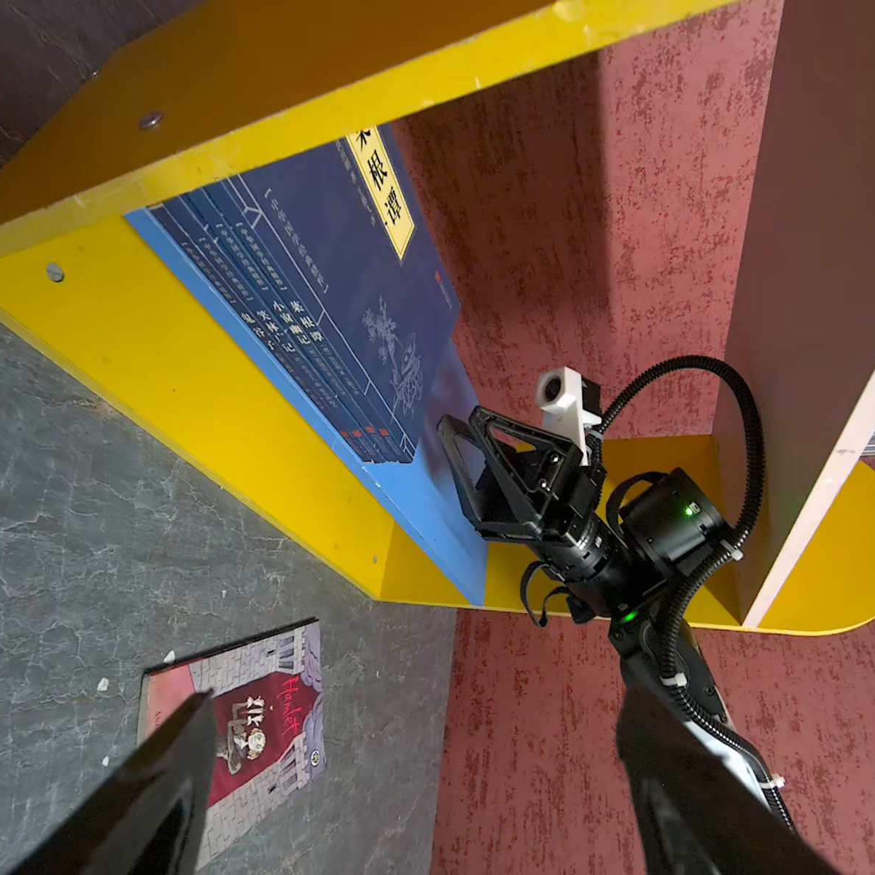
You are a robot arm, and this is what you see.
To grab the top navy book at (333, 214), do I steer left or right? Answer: left
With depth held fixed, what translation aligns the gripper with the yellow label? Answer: left by 0.021 m; up by 0.093 m
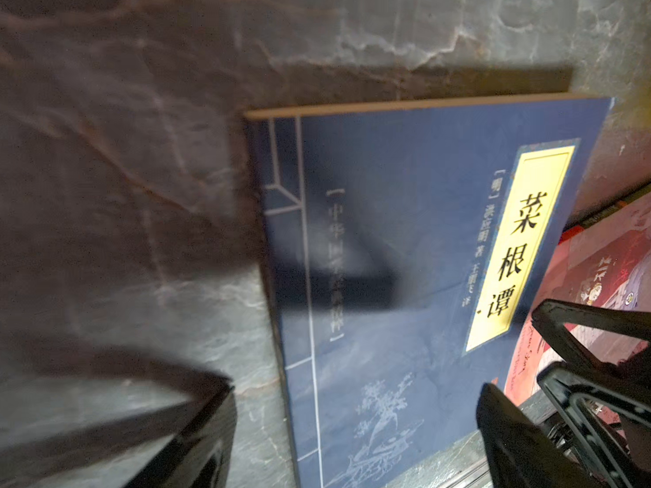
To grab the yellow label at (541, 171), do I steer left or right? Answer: right
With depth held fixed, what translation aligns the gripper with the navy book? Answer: right by 0.019 m; up by 0.056 m
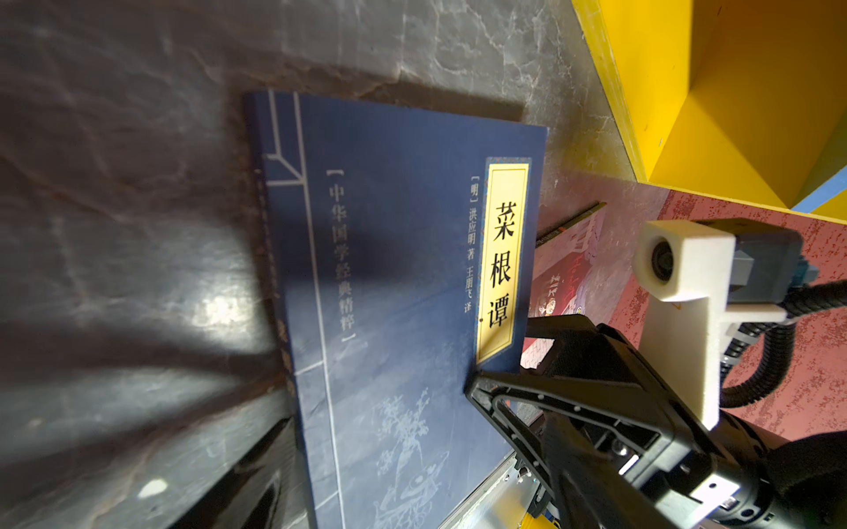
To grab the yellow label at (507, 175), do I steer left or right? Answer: right
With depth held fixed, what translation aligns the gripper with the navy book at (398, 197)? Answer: left by 0.006 m; up by 0.062 m
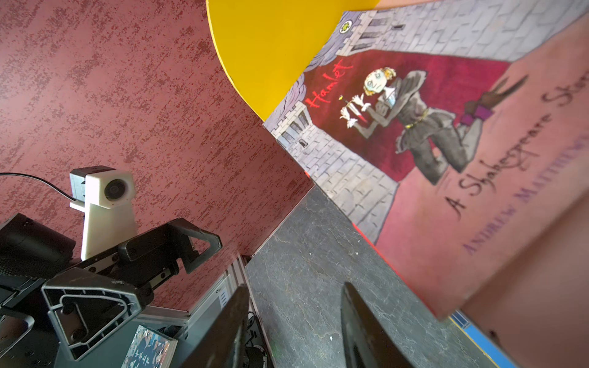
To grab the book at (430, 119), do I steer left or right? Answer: right
